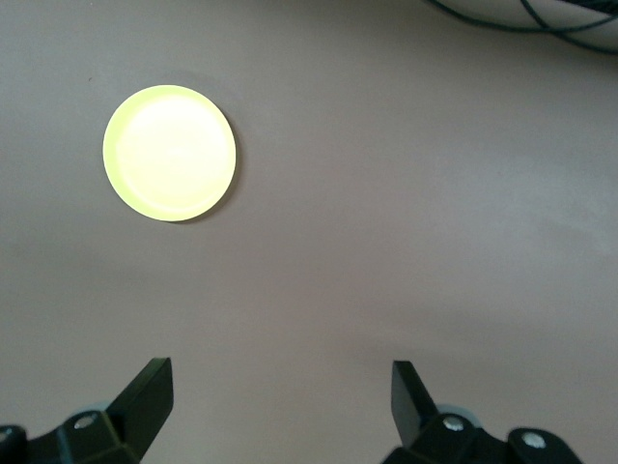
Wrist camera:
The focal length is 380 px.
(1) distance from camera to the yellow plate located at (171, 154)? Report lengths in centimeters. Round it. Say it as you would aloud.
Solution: Fifty-three centimetres.
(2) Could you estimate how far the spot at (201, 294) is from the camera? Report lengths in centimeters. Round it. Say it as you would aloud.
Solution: Fifty-five centimetres.
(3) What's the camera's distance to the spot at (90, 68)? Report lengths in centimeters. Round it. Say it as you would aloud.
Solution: Fifty-two centimetres.
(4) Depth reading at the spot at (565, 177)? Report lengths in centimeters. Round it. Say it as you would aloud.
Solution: Fifty-three centimetres.
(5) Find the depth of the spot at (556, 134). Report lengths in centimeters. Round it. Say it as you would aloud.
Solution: Fifty-two centimetres.
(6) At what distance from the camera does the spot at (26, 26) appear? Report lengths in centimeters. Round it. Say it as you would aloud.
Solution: Fifty-two centimetres.
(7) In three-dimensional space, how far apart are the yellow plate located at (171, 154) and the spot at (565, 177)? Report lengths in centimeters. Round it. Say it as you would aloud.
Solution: Fifty-six centimetres.
